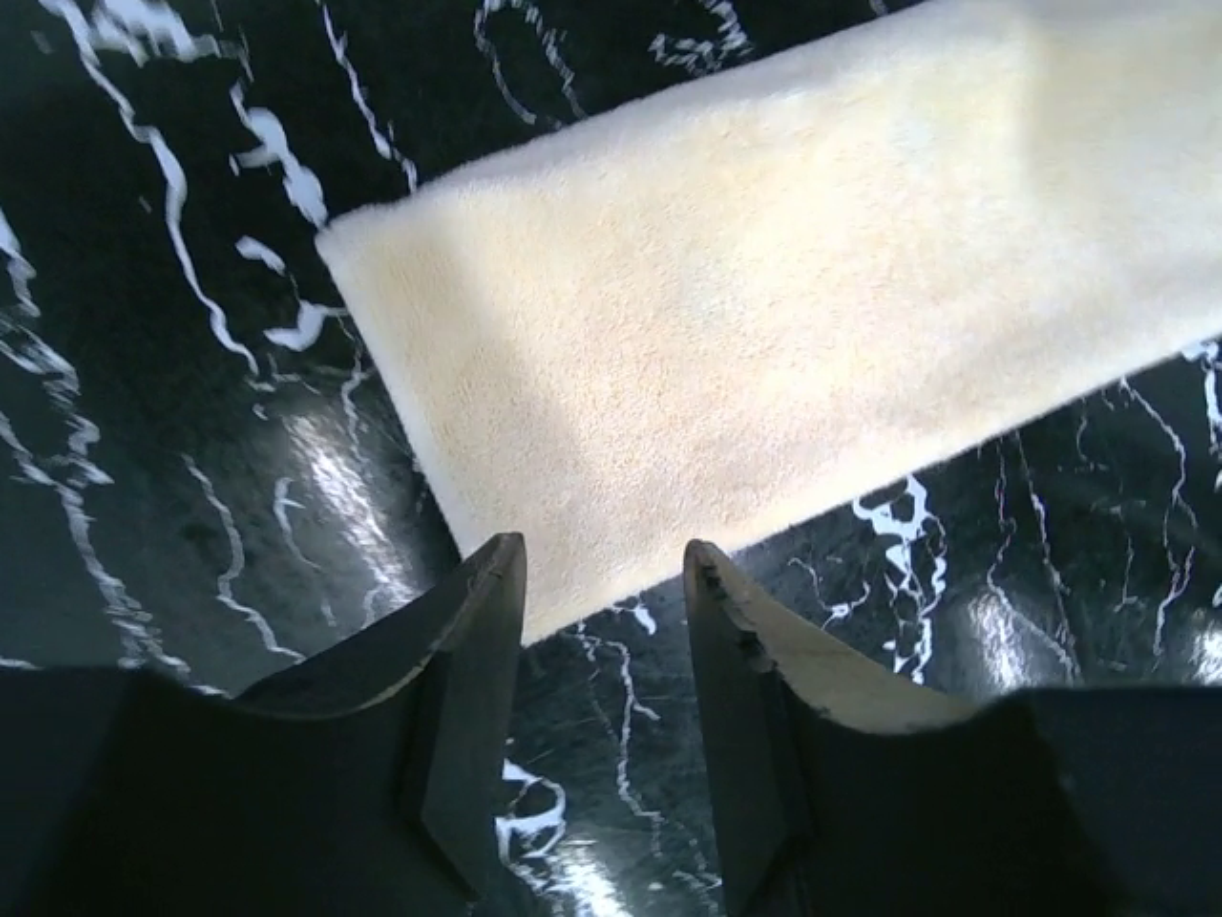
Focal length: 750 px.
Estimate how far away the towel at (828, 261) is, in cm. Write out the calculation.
Real span ≈ 11.9 cm
Edges: (743, 67), (919, 467)
Span in pixels = √((919 − 743)² + (467 − 67)²) = 437 px
Distance from the camera = focal length × real span / span in pixels = 750 × 11.9 / 437 = 20.4 cm
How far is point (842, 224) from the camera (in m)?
0.200
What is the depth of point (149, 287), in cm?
18.7
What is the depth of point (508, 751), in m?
0.240
